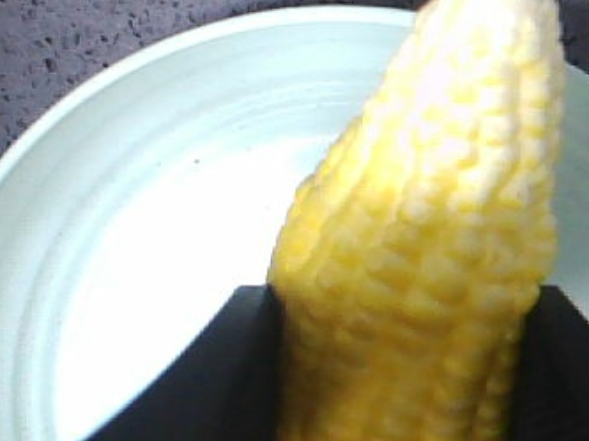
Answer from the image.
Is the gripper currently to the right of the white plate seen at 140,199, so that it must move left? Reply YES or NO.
YES
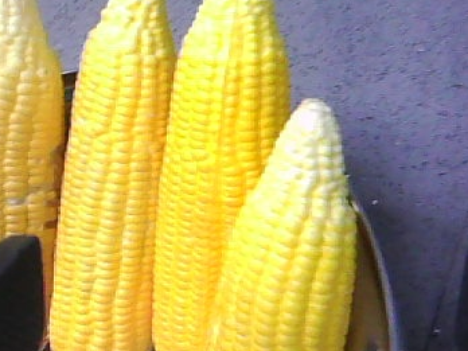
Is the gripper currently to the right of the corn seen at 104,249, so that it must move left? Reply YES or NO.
YES
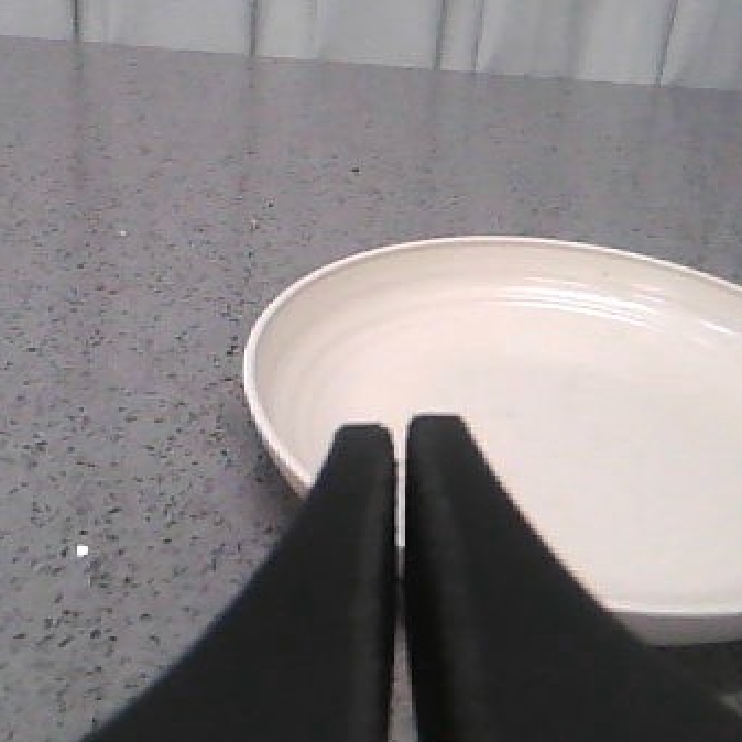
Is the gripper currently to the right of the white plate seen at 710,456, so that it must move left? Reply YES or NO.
NO
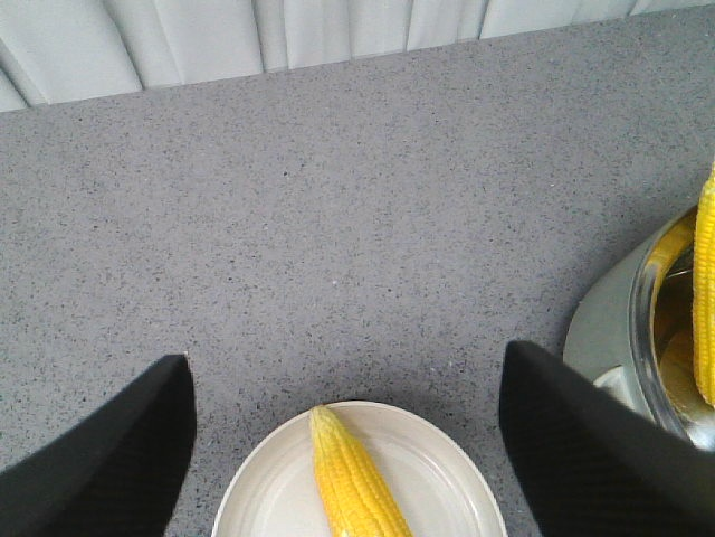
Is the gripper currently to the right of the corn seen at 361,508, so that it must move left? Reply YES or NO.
NO
